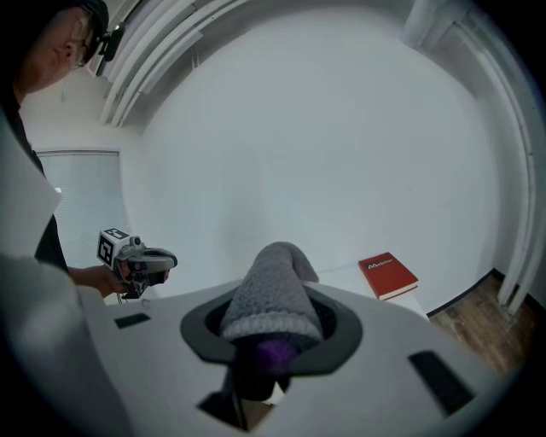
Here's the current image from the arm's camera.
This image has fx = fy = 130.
From the camera, how far is the surface at <227, 255>? No need to be exact. Spell it out. Answer: Eight hundred twenty-nine millimetres
Does the surface at <336, 280> appear deeper in the image than the surface at <205, 136>? Write 1 for yes and 0 for no. Answer: 0
Distance of the surface at <380, 207> from the lens? No need to be exact. Spell it out. Answer: Five hundred three millimetres
Compute the depth of the surface at <288, 224> in camera coordinates. No need to be exact. Spell it out. Answer: Six hundred sixty-four millimetres
Check whether the distance from the camera to the surface at <194, 221> exceeds 2000 millimetres. Write 1 for yes and 0 for no. Answer: 0
How far off is the surface at <161, 175> from the surface at <288, 224>? No need to be exact. Spell it out. Answer: One thousand two hundred fifty-one millimetres
